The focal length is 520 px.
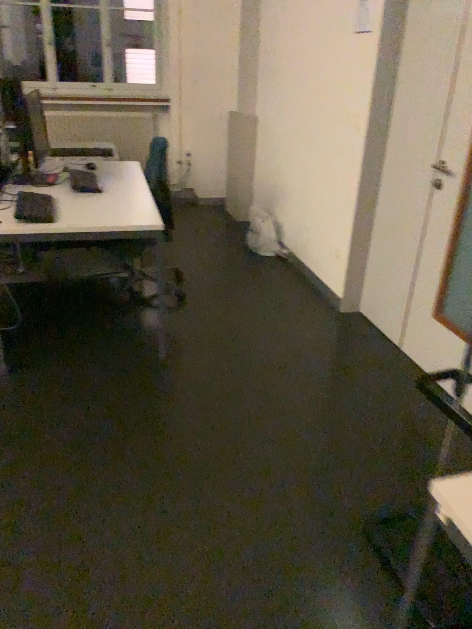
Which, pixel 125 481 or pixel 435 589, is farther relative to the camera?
pixel 125 481

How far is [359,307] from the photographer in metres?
3.26

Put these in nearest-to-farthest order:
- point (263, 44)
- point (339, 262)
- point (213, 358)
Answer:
1. point (213, 358)
2. point (339, 262)
3. point (263, 44)

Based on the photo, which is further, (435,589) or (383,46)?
(383,46)

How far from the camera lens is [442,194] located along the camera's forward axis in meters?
2.43

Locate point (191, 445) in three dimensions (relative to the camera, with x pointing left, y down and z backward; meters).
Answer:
(0.18, 0.56, -2.11)

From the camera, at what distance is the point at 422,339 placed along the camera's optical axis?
2.65 m

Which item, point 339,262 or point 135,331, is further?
point 339,262

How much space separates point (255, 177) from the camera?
15.5 feet

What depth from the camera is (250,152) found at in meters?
4.77

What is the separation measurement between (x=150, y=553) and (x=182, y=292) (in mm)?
2037

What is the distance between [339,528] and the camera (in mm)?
1760

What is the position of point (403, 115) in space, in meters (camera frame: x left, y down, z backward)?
(-0.86, -0.98, -2.67)

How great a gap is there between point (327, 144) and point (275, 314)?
1133mm

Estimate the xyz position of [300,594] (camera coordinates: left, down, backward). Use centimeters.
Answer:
(-19, 85, -154)

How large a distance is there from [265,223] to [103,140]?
65.8 inches

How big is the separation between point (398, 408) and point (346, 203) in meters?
1.32

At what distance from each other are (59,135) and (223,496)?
3.62 metres

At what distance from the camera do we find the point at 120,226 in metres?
2.45

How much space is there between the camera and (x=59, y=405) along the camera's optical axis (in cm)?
231

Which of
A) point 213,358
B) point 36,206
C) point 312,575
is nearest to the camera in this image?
point 312,575

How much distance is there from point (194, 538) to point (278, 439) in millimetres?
592

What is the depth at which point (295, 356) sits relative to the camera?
9.14ft
